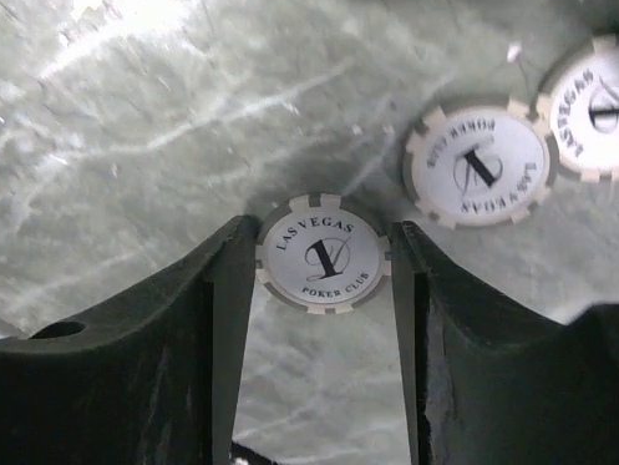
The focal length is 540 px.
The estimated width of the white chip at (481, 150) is 0.039 m.
